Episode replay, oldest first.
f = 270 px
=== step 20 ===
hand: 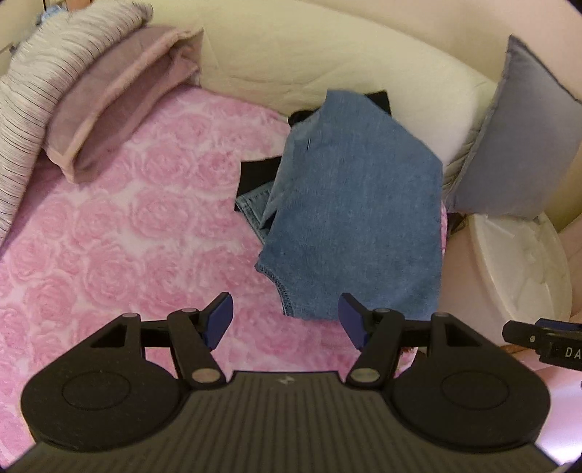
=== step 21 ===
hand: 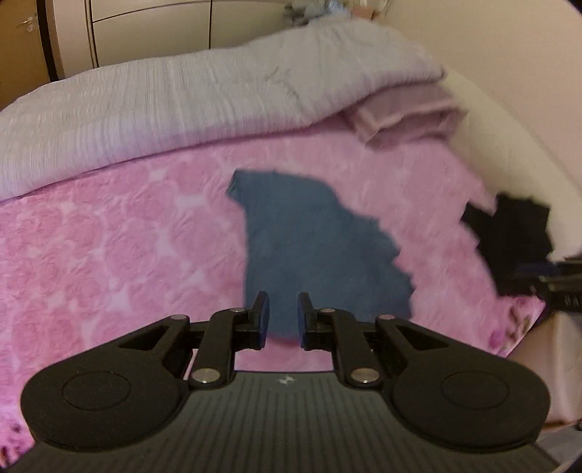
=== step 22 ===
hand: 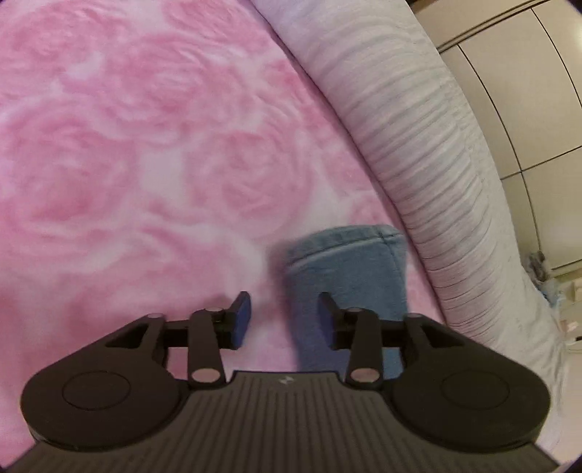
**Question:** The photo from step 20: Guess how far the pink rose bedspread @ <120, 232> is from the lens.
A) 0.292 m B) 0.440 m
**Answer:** B

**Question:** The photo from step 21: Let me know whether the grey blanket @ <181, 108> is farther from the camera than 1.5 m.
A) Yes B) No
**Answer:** B

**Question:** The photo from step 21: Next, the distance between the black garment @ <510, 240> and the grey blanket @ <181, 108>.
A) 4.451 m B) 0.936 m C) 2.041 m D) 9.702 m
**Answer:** B

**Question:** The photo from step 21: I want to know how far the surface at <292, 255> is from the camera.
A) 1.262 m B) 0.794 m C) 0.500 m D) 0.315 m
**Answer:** C

